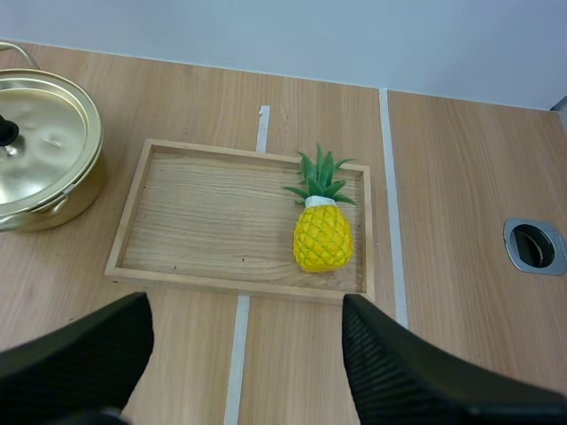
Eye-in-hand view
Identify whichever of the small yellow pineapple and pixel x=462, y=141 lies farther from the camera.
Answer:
pixel x=462, y=141
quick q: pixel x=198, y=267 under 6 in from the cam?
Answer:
nope
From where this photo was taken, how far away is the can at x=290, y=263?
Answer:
I can't spot any can.
